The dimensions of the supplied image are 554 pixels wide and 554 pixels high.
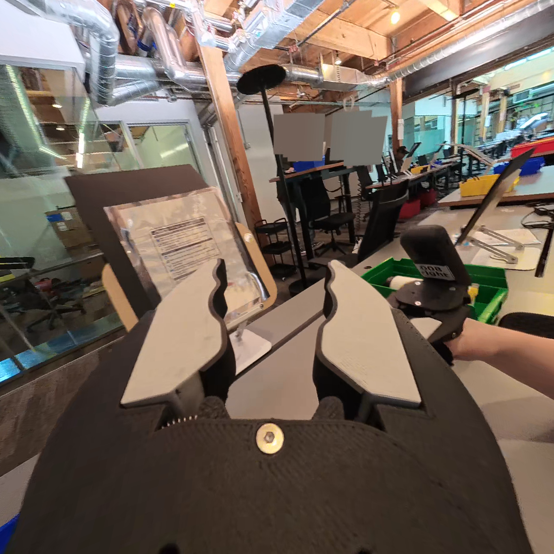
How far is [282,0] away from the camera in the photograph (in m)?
2.182

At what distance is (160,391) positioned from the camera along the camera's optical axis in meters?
0.062

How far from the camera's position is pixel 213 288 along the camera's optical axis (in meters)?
0.101

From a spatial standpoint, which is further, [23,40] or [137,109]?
[137,109]

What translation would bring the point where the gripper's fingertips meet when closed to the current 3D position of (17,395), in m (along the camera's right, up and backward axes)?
(-2.173, -1.001, -1.803)

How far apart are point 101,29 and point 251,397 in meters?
3.033

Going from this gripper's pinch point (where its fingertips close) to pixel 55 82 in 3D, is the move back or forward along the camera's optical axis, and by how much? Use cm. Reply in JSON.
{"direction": "forward", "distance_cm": 222.5}

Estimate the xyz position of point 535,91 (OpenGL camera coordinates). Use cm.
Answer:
(495.8, 355.5, -445.0)

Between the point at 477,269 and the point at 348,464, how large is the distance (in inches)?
29.69

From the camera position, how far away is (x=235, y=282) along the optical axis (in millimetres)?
560

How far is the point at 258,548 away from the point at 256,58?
543.6 centimetres

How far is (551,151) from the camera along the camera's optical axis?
267.8 cm

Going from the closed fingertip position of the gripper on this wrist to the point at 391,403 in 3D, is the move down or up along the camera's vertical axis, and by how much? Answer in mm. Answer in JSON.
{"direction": "down", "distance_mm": 42}

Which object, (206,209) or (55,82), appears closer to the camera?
(206,209)

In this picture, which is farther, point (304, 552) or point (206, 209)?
point (206, 209)

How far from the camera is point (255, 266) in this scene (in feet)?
1.965

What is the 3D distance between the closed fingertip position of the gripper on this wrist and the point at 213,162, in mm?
5258

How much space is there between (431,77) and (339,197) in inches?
166.24

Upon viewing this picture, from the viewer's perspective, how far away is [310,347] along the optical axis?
1.975ft

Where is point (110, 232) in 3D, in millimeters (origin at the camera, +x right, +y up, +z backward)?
(-314, 85, -440)

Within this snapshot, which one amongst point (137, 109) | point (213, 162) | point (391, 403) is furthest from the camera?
point (213, 162)

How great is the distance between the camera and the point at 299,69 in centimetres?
382.8

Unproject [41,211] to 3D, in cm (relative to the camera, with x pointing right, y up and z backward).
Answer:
(-471.0, 130.5, -464.1)

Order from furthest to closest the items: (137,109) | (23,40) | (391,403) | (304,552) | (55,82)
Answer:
(137,109)
(55,82)
(23,40)
(391,403)
(304,552)

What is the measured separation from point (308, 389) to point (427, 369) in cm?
46.4

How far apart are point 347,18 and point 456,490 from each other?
19.840 ft

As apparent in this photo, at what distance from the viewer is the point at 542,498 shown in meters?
0.272
